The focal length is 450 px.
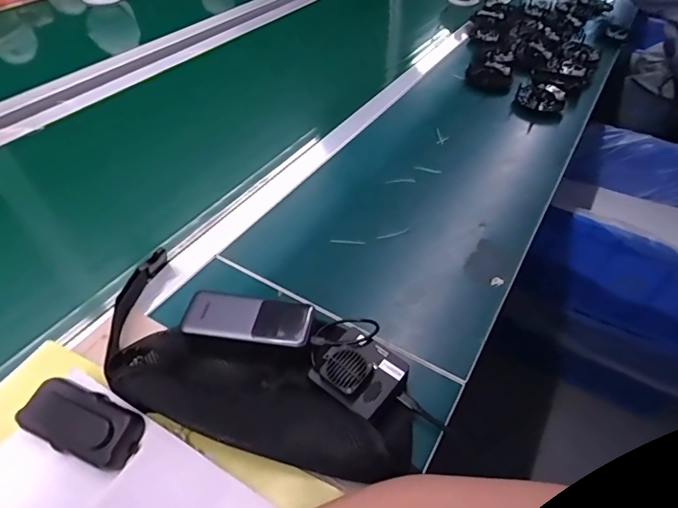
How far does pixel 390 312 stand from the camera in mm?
540

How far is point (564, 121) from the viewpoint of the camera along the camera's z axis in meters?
0.861

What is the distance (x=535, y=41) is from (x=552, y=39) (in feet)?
0.191

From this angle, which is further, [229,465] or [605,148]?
[605,148]

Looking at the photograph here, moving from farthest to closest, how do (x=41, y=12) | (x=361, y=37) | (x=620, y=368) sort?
(x=361, y=37) → (x=41, y=12) → (x=620, y=368)

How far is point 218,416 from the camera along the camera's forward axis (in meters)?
0.421

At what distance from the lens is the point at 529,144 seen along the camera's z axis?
31.53 inches

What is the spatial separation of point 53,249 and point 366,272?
69.9 centimetres

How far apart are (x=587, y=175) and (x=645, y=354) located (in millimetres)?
531

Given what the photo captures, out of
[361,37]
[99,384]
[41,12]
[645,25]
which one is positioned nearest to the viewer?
[99,384]

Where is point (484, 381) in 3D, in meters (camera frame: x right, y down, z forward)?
(0.427, 0.373, 1.267)

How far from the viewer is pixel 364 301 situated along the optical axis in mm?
547

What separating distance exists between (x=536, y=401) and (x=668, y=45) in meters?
1.185

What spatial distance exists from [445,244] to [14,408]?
19.80 inches

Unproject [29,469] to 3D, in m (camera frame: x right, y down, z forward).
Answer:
(-0.257, 0.181, 0.403)

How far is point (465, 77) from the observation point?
942 millimetres

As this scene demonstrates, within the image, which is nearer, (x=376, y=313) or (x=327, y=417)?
(x=327, y=417)

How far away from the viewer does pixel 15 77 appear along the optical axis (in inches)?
50.00

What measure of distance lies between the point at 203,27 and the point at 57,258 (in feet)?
2.459

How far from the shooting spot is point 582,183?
1.293m

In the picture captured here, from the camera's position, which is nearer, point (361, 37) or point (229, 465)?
point (229, 465)

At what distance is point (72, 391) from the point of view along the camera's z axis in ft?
1.436

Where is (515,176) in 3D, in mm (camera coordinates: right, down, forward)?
(301, -132, 735)
